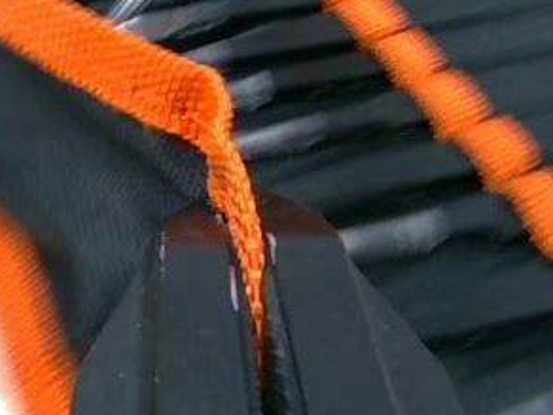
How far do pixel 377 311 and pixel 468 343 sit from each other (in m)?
0.077

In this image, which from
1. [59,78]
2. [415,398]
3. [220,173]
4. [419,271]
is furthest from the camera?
[419,271]

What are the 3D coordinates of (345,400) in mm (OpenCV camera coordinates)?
(5, 16, 63)

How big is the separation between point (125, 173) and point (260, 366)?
0.164 feet

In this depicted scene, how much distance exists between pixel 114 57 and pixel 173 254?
0.121ft

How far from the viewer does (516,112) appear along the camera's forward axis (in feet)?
0.572

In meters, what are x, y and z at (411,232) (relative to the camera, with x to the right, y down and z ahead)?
(0.026, 0.005, 0.155)

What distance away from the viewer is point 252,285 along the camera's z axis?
7.4cm

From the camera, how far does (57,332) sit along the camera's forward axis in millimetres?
117

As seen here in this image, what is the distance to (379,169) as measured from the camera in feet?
0.530

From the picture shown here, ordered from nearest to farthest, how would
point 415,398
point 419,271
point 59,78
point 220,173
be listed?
point 415,398 < point 220,173 < point 59,78 < point 419,271

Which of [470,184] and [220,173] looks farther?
[470,184]

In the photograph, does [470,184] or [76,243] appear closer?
[76,243]

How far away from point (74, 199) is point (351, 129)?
7.1cm

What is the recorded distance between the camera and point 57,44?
4.10 inches

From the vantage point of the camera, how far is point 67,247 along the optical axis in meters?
0.119

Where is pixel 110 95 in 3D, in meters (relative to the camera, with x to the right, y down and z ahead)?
(-0.023, -0.015, 0.101)

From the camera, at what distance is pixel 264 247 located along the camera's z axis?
7.7 centimetres

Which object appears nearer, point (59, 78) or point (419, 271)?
point (59, 78)

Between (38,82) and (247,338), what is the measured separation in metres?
0.067

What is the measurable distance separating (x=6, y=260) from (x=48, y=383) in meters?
0.027

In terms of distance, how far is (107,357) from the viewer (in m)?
0.064

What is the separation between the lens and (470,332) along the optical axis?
0.473 ft
